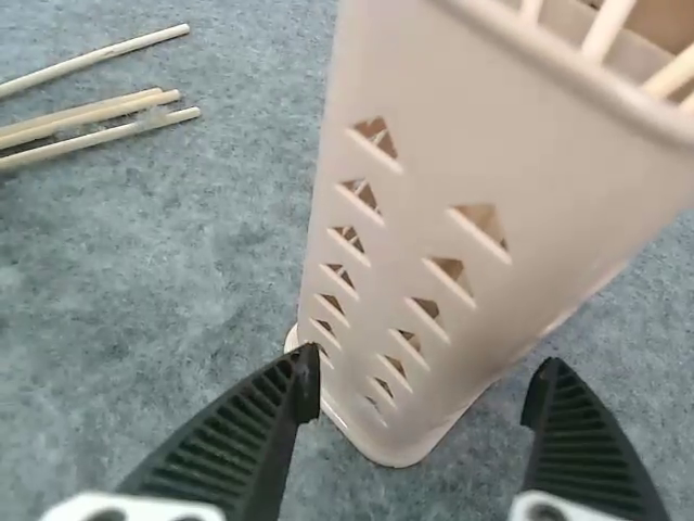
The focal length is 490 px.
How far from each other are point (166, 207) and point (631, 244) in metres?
0.187

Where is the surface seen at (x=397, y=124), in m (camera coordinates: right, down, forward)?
(0.011, -0.025, 0.092)

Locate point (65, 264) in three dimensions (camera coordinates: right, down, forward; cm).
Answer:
(-10.8, 0.2, 19.4)

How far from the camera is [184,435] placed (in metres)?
0.090

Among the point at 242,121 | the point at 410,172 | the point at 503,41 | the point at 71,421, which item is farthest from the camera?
the point at 242,121

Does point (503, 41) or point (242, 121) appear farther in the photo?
point (242, 121)

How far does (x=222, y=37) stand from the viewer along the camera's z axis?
0.984ft

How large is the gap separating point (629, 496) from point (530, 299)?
0.114ft

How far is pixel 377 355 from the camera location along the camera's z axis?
14.1cm

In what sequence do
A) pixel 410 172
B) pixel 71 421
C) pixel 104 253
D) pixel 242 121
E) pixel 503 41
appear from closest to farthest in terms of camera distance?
pixel 503 41, pixel 410 172, pixel 71 421, pixel 104 253, pixel 242 121

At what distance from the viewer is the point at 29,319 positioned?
0.590 ft

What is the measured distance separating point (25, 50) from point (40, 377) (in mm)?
198

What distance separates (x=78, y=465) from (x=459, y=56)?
0.159 m

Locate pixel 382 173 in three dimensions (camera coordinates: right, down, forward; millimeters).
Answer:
(9, -18, 102)

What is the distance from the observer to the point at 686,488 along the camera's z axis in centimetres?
18.0

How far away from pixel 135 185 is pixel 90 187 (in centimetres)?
1.8

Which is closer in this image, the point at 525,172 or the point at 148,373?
the point at 525,172

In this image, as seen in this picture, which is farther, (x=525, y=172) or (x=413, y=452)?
(x=413, y=452)

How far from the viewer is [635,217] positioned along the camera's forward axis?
0.072 m

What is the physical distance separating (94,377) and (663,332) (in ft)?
0.768

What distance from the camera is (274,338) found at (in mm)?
189

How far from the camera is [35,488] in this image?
15.0 centimetres

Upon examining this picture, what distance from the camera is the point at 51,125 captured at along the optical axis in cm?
23.4
